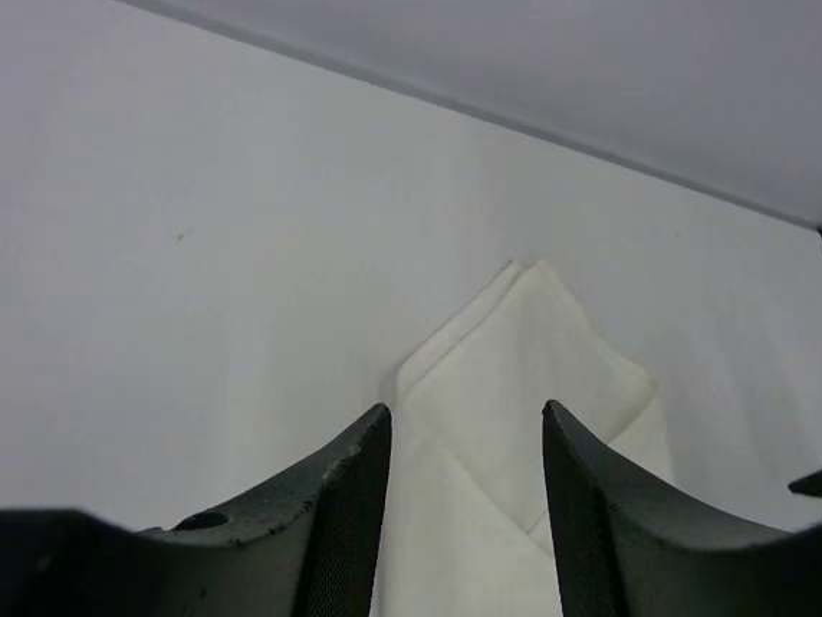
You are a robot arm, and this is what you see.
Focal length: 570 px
(1) tool tip to the white napkin at (467, 610), distance please
Solution: 0.251 m
